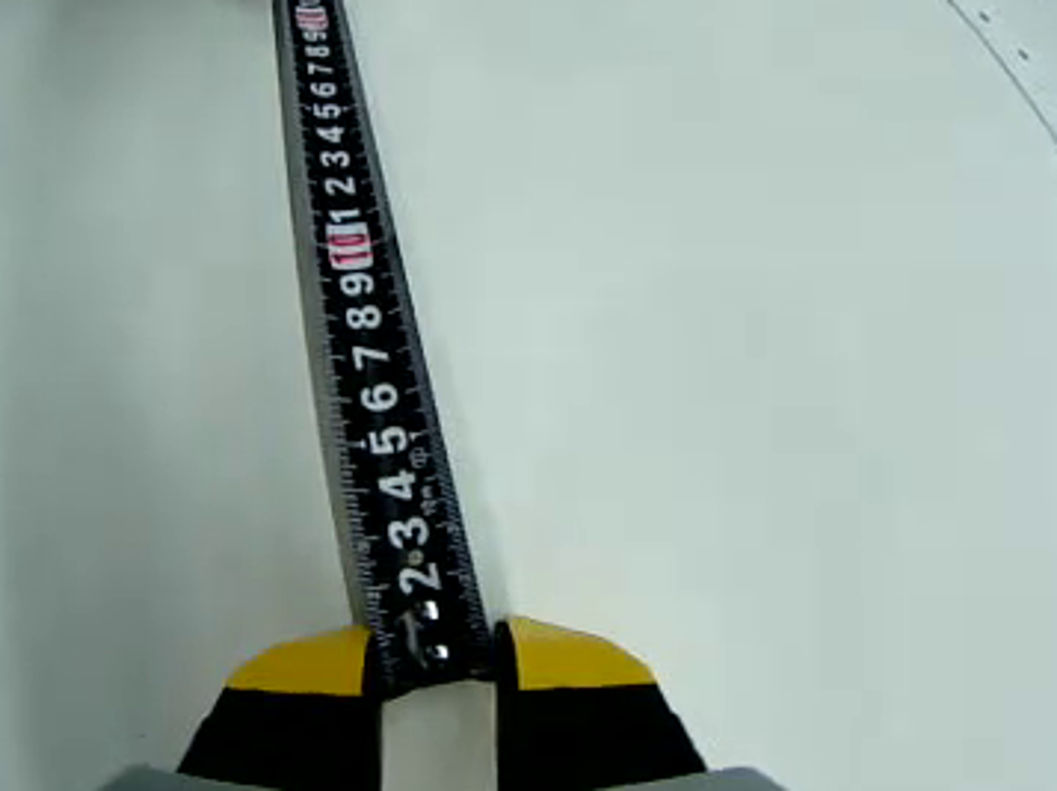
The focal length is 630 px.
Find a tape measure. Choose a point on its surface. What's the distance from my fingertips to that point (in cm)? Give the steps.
Where the fingertips would meet: at (463, 620), depth ≈ 12.5 cm
Tape measure: at (386, 457), depth ≈ 13.0 cm
Ahead = object depth − fingertip depth = 13.0 − 12.5 = 0.5 cm
Right of the fingertips ≈ -1.6 cm
Down from the fingertips ≈ -3.6 cm
Straight-line distance = √(ahead² + right² + down²) = √(0.5² + (-1.6)² + (-3.6)²) = 4.0 cm
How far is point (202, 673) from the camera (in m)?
0.12
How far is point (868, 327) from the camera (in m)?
0.16
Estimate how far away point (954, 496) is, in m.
0.14
